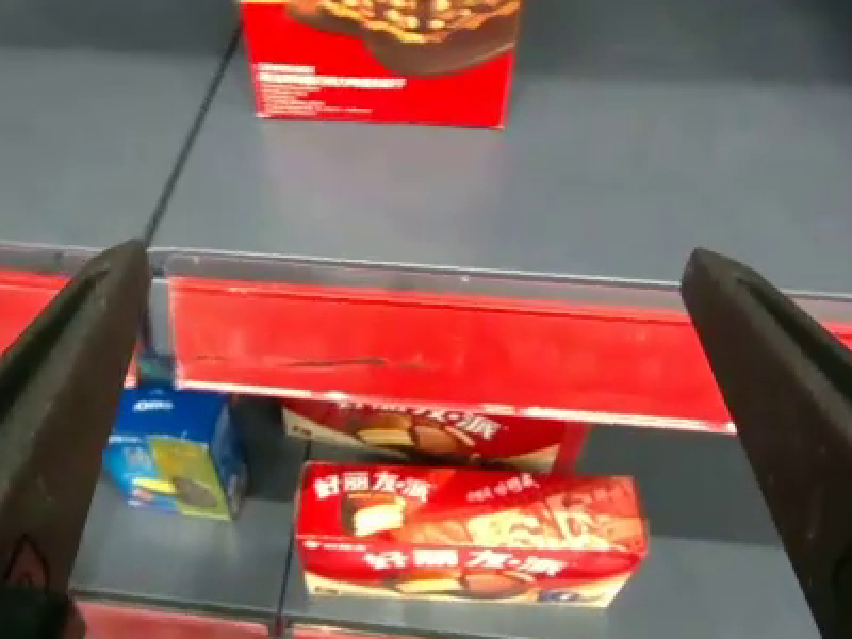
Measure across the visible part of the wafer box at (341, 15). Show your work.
Actual size ≈ 10.6 cm
Edge pixels: (239, 15), (520, 15)
Apparent size = 520 - 239 = 281 px
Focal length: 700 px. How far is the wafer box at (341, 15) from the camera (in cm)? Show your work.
Depth = focal length × actual size / apparent size = 700 × 10.6 / 281 = 26.4 cm
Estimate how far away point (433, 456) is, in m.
0.566
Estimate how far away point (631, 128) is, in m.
0.282
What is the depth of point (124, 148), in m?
0.279
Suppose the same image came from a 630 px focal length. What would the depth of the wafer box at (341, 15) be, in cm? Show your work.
Depth = focal length × actual size / apparent size = 630 × 10.6 / 281 = 23.8 cm
